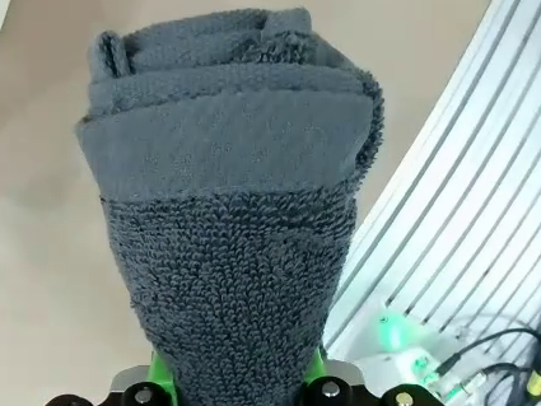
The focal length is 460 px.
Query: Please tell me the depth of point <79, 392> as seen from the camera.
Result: approximately 41.0 centimeters
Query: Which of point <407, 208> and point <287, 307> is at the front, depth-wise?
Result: point <287, 307>
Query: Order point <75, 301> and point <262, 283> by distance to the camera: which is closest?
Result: point <262, 283>
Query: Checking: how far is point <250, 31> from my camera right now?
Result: approximately 8.9 centimeters
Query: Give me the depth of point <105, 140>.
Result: approximately 8.8 centimeters
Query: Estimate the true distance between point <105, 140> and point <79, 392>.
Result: approximately 41.2 centimeters
